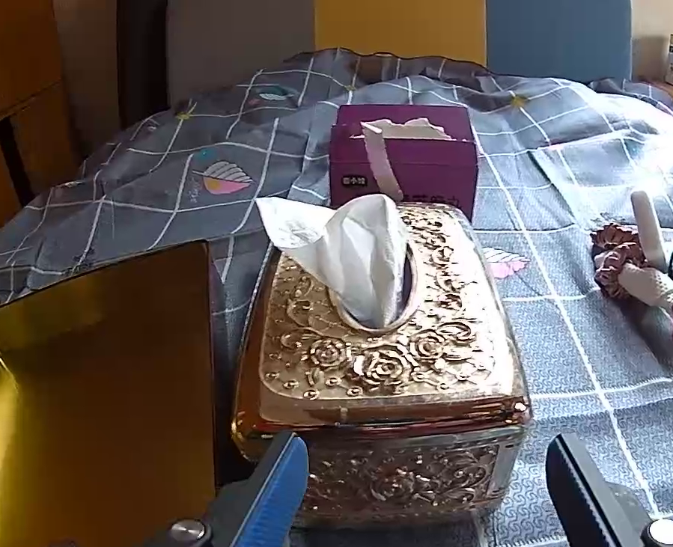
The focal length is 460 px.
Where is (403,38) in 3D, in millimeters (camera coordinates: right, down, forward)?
(126, -527, 924)

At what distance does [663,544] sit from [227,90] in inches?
36.07

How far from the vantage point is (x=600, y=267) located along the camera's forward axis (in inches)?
14.22

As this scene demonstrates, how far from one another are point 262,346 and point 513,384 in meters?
0.104

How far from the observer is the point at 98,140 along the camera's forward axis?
1366 millimetres

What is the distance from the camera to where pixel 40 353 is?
37.8cm

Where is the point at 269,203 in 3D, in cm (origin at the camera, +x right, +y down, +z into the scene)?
(-3.2, -3.3, 21.6)

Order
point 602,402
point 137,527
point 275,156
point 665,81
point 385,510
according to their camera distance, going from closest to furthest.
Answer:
point 385,510 < point 137,527 < point 602,402 < point 275,156 < point 665,81

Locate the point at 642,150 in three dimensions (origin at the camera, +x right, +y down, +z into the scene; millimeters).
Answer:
(435, -195, 546)

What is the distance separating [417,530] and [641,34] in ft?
4.946

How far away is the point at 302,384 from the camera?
0.171 m

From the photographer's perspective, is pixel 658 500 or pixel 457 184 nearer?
pixel 658 500

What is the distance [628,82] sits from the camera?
893 mm

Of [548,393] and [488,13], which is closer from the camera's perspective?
[548,393]

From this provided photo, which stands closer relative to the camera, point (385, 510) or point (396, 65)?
point (385, 510)

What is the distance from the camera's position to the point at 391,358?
0.175 m

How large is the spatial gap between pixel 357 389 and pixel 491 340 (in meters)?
0.059

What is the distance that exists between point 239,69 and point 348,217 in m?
0.957

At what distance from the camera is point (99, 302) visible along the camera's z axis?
38.9 centimetres

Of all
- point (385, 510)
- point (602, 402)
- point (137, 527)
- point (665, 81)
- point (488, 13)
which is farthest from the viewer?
point (665, 81)

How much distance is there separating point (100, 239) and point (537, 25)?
0.964 m

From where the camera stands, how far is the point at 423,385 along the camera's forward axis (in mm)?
164

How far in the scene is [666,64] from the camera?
1.067 m
